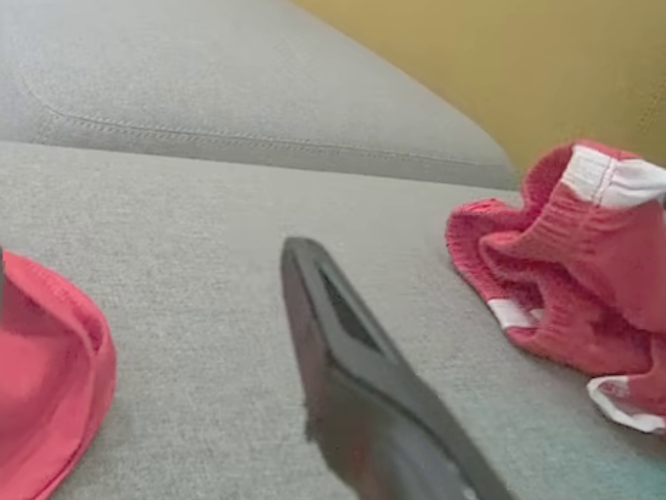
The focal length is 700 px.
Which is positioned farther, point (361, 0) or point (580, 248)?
point (361, 0)

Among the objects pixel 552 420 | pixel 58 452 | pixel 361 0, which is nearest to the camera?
pixel 58 452

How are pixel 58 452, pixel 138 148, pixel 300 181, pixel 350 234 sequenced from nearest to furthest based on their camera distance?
1. pixel 58 452
2. pixel 350 234
3. pixel 300 181
4. pixel 138 148

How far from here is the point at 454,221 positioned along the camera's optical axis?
0.387 m

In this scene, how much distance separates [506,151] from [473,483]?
2.803 feet

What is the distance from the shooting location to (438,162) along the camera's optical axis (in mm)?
766

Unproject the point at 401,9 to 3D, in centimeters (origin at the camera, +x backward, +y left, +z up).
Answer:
(-109.0, -10.0, 36.1)

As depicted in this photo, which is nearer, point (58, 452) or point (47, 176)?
point (58, 452)

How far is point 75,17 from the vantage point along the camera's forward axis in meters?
0.717

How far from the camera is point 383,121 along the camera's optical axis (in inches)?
29.37

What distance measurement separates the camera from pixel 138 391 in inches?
9.22

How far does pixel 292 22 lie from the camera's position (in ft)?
3.288

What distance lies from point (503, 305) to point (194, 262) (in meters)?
0.146

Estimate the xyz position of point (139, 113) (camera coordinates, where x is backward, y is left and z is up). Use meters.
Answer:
(-0.589, 0.165, 0.119)

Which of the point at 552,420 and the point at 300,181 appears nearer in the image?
the point at 552,420

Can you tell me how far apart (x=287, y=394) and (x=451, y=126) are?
607 millimetres

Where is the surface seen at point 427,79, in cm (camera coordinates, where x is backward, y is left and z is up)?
(-102.6, -12.7, 23.8)

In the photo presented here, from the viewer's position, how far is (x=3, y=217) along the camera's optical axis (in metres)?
0.299

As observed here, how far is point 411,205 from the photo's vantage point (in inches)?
18.39

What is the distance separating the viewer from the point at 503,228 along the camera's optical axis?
36.7cm

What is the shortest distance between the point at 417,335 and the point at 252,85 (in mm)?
430

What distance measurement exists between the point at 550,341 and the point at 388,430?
270 millimetres

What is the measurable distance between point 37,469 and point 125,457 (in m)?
0.030
